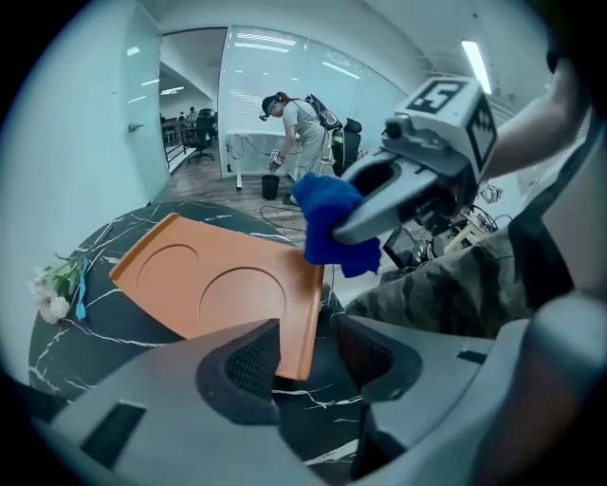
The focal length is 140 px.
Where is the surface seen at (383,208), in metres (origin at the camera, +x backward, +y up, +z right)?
(-0.098, 0.028, 0.058)

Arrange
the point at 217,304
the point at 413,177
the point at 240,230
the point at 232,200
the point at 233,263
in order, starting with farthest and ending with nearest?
the point at 232,200 > the point at 240,230 > the point at 233,263 > the point at 217,304 > the point at 413,177

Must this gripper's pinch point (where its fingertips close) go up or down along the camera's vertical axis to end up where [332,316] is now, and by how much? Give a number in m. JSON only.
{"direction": "down", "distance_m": 0.054}

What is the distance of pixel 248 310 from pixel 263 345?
57 mm

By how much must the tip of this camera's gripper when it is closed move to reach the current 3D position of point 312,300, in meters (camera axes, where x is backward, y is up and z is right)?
(-0.016, 0.003, -0.002)

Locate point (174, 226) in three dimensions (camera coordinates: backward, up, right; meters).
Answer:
(-0.169, 0.029, -0.196)

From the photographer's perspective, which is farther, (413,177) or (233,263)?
(233,263)

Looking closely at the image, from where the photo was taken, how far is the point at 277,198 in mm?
1784

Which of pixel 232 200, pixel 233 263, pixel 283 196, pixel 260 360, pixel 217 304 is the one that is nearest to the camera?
pixel 260 360

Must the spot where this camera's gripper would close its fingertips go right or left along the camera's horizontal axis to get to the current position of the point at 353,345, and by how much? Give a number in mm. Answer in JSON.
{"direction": "right", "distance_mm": 19}

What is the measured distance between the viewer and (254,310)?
124mm

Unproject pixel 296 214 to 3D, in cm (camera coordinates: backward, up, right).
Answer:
(-163.8, 36.6, -11.3)

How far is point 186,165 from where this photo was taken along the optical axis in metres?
2.20

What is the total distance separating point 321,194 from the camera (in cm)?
10.9

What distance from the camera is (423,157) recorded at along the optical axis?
88mm

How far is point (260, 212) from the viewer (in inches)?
60.99

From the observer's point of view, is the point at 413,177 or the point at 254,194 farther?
the point at 254,194

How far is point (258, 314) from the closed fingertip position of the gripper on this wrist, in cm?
5.7

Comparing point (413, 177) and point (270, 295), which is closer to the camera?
point (413, 177)

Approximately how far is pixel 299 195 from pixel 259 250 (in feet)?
0.26

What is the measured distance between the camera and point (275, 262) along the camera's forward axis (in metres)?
0.15

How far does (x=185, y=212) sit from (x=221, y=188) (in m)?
1.84

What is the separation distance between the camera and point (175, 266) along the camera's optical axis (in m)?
0.13

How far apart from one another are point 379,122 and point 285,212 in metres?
2.53

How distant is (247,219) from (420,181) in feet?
1.06

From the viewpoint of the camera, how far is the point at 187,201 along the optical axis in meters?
0.33

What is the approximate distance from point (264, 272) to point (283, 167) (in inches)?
93.32
